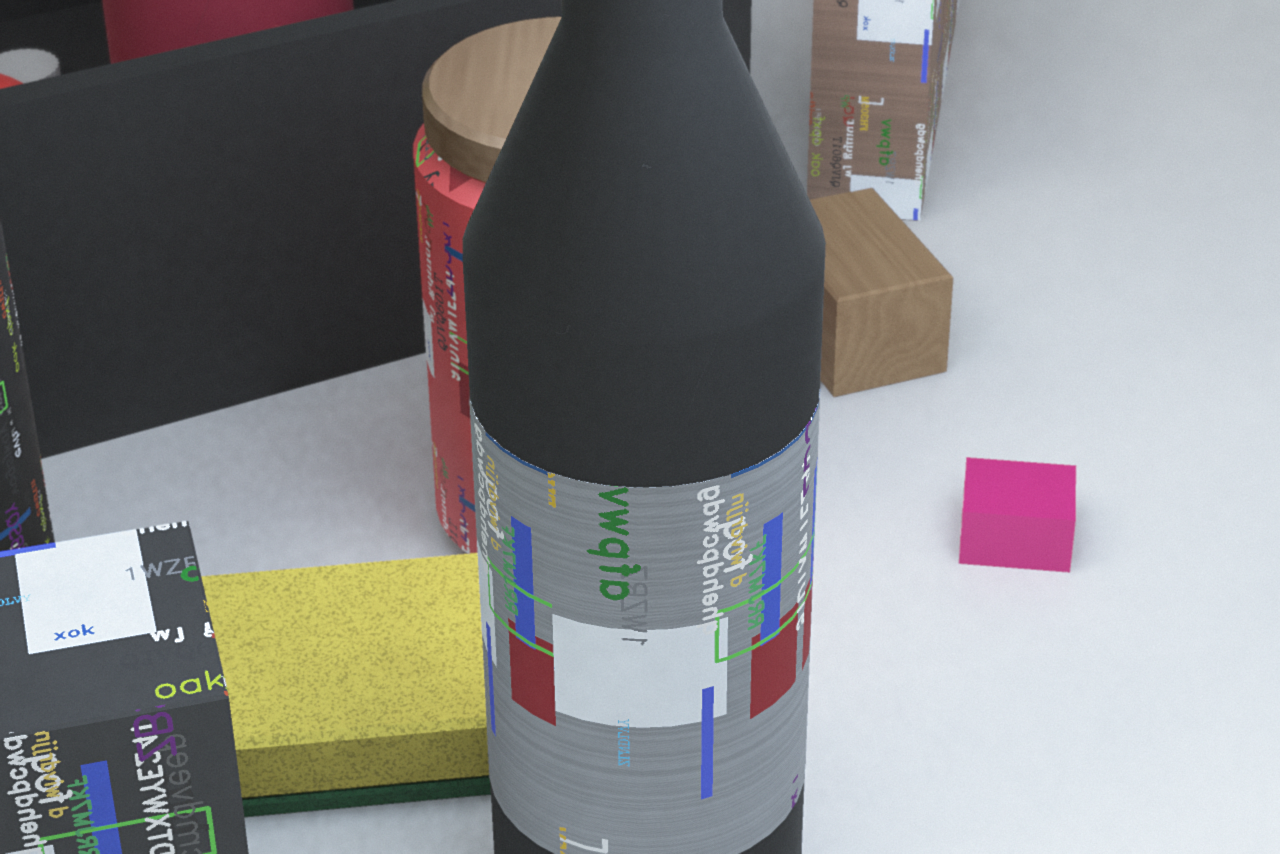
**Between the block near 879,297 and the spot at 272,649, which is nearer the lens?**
spot at 272,649

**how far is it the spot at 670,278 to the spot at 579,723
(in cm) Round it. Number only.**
12

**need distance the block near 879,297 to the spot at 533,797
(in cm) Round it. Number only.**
26

